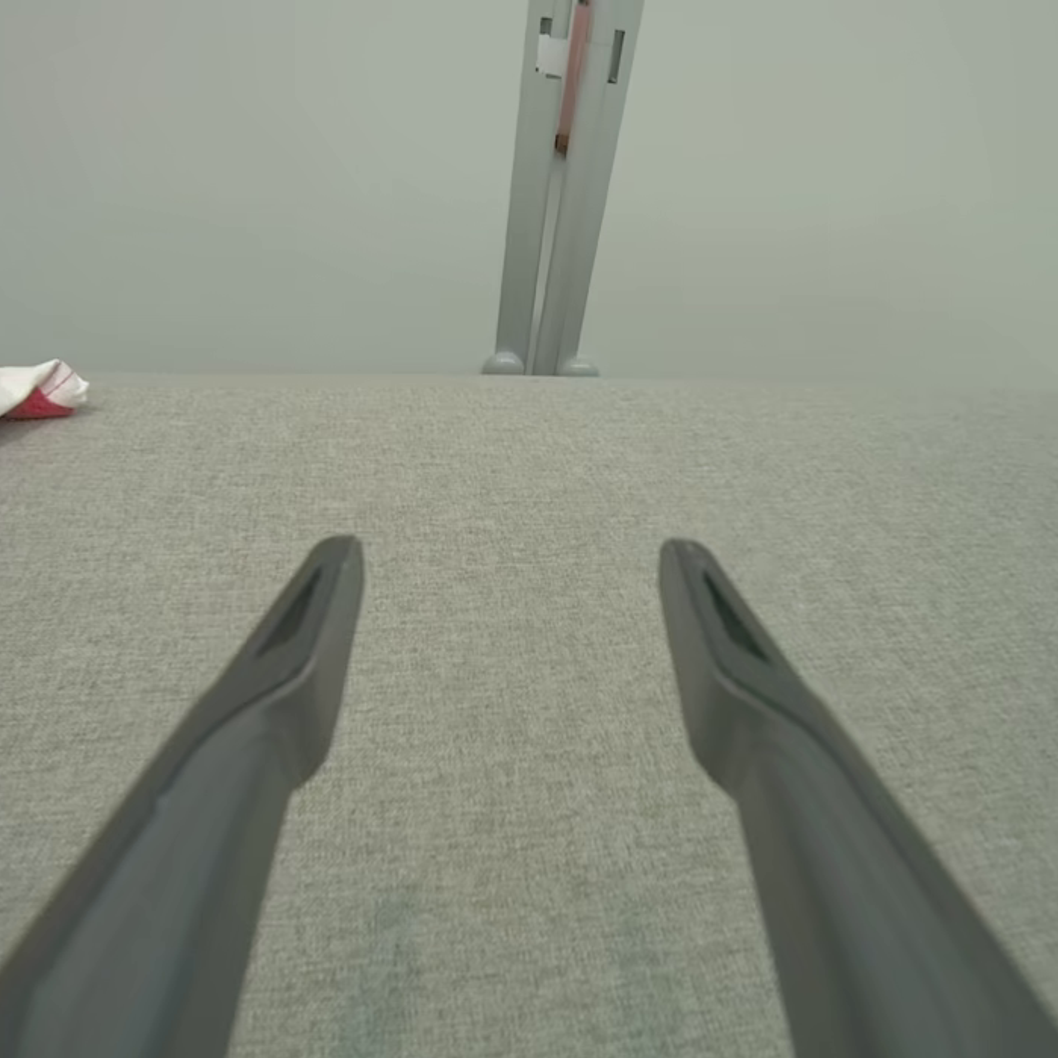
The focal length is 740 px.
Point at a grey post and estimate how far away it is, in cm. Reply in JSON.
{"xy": [580, 183], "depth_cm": 59.8}
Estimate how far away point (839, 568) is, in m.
0.251
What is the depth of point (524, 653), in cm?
20.8
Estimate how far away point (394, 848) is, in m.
0.161
